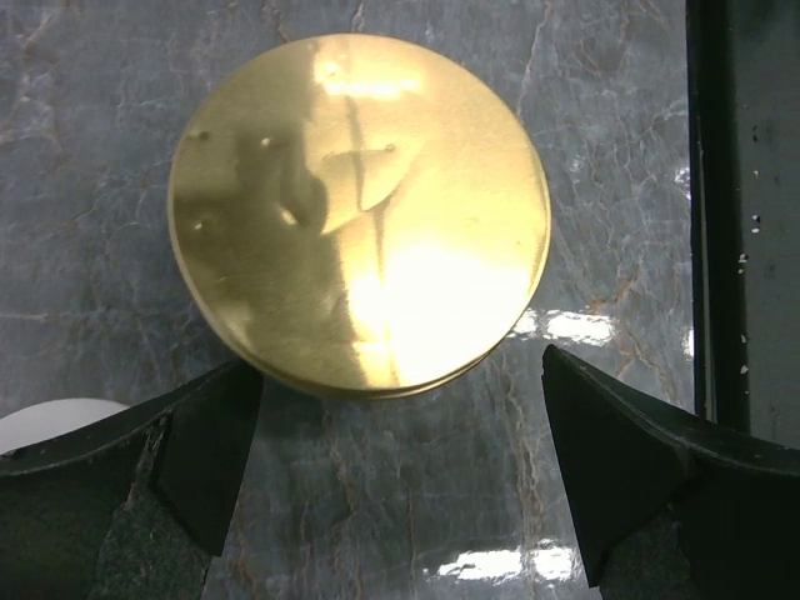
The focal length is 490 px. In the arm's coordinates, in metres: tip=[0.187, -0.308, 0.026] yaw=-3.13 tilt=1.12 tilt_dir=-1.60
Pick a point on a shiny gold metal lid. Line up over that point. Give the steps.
Shiny gold metal lid: at (360, 213)
Spot straight below the gripper: (402, 362)
Offset right in the image ~ -0.013 m
Offset up in the image ~ 0.024 m
Image right, in the arm's axes = (cos(yaw), sin(yaw)) = (cos(-3.13), sin(-3.13)) = (-1.000, -0.012)
Image up, in the arm's axes = (-sin(yaw), cos(yaw)) = (0.012, -1.000)
Move = offset right * image right + offset up * image up = -0.013 * (-1.000, -0.012) + 0.024 * (0.012, -1.000) = (0.013, -0.024) m
New position = tip + move = (0.187, -0.308) + (0.013, -0.024) = (0.200, -0.332) m
Length of the move = sqrt(0.013**2 + (-0.024)**2) = 0.027 m
Lined up already (within 0.02 m)? 0.027 >= 0.02, so no
